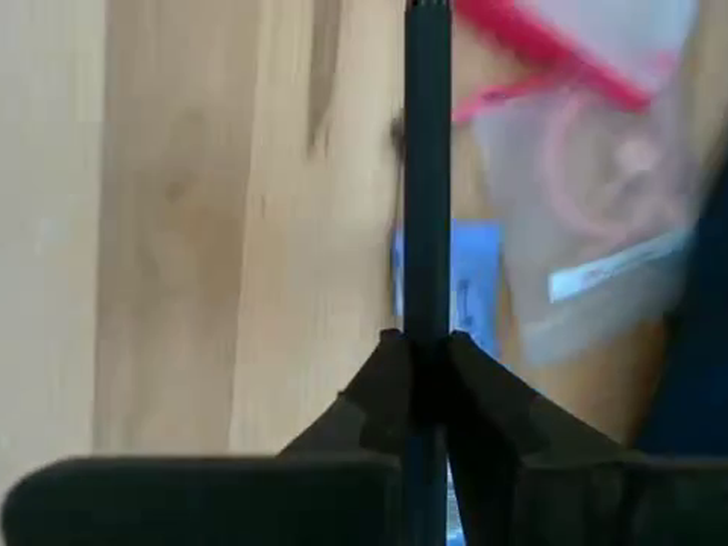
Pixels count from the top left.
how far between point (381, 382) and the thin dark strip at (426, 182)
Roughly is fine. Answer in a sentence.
The distance separating point (381, 382) and the thin dark strip at (426, 182) is roughly 43 millimetres.
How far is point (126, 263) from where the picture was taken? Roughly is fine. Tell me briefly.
The range from the camera to point (126, 263) is 148 millimetres.
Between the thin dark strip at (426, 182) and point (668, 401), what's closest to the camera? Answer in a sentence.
Depth-wise, of the thin dark strip at (426, 182) and point (668, 401), the nearer is the thin dark strip at (426, 182).
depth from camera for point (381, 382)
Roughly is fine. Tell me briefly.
In camera coordinates, point (381, 382) has a depth of 79 millimetres.
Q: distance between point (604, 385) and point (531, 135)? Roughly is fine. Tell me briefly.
The estimated distance from point (531, 135) to point (604, 385) is 105 millimetres.
